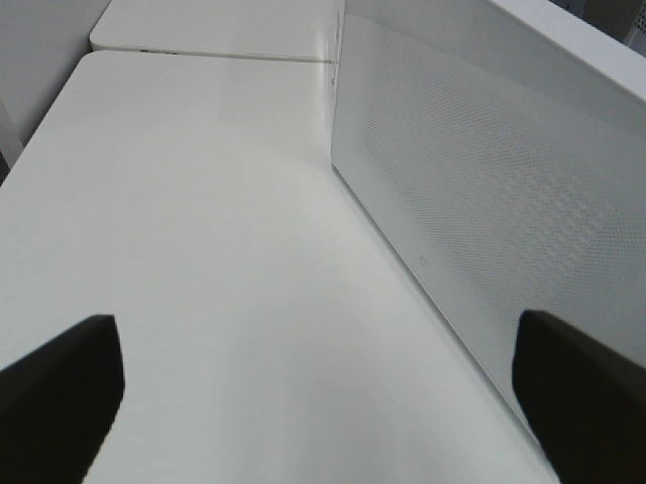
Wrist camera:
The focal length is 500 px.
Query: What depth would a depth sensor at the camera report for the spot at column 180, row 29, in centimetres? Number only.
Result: 72.3
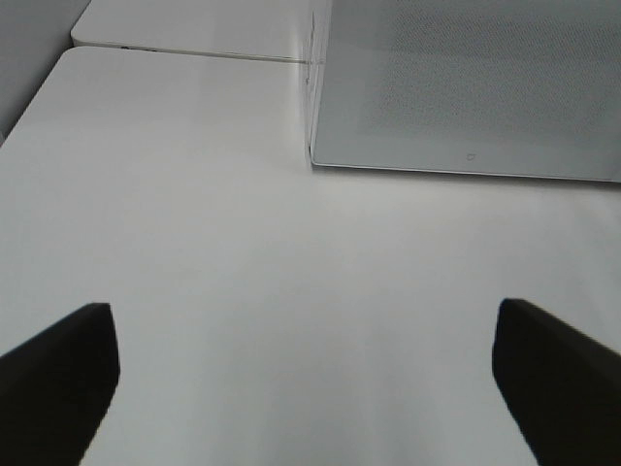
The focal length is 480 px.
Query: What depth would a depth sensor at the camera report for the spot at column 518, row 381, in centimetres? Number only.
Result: 11.1
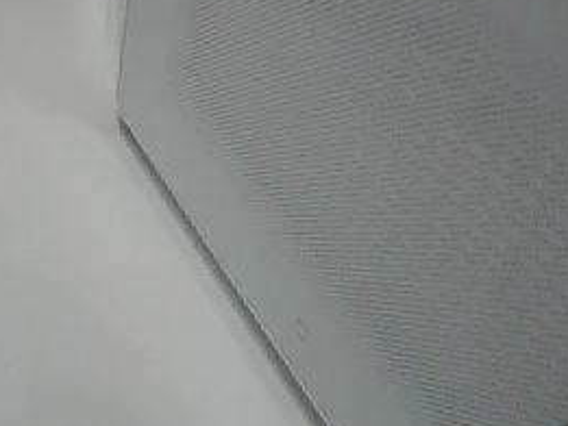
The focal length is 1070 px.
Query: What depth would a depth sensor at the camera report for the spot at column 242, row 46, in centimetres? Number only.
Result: 41.1
